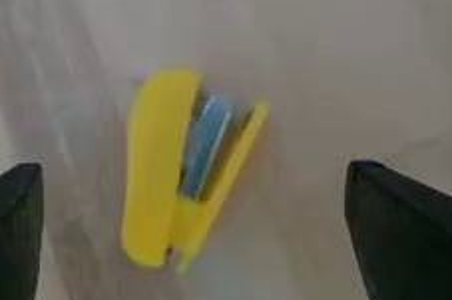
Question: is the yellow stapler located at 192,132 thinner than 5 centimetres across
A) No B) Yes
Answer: B

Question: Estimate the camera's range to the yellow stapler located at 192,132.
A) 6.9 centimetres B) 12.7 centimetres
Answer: B

